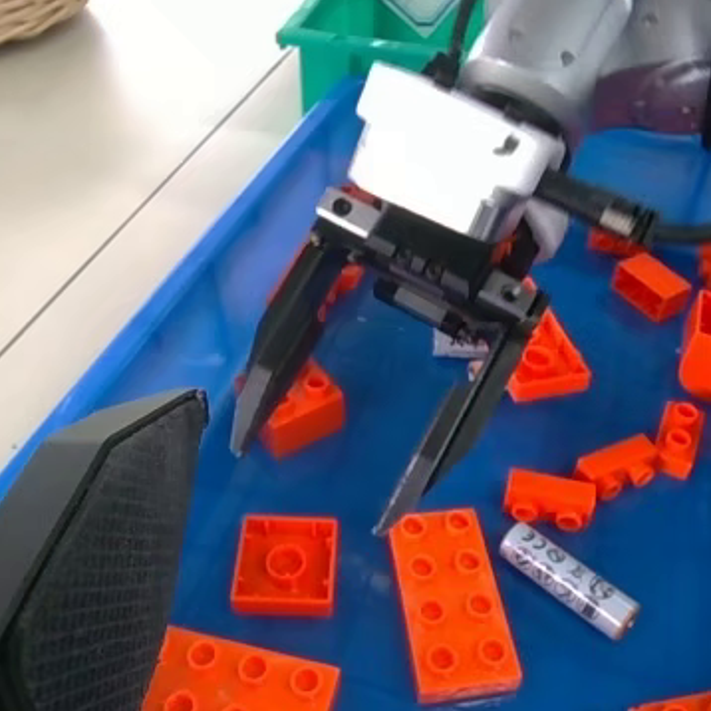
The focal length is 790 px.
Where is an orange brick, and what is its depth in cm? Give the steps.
Location: (451, 602)
Edges: (437, 513), (471, 695)
Size in the image = √((471 - 437)² + (695 - 513)²) = 185 px
Real size ≈ 5.8 cm
Depth = focal length × real size / size in the image = 790 × 5.8 / 185 = 24.8 cm
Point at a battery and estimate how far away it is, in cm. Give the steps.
Location: (592, 596)
Edges: (506, 533), (630, 626)
Size in the image = √((630 - 506)² + (626 - 533)²) = 155 px
Real size ≈ 4.6 cm
Depth = focal length × real size / size in the image = 790 × 4.6 / 155 = 23.4 cm
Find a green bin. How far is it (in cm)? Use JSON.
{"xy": [368, 14], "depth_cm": 49.4}
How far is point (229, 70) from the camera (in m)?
0.531
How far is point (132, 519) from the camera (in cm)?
7.7
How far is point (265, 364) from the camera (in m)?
0.259
